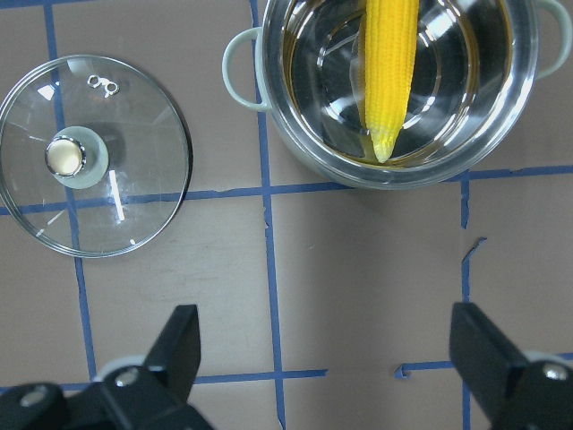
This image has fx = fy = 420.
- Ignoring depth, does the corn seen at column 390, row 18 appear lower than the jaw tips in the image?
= no
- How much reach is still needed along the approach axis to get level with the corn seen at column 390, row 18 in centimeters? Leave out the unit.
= 25.4
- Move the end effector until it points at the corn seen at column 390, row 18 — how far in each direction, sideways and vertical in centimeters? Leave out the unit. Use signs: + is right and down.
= +6.9, -16.4
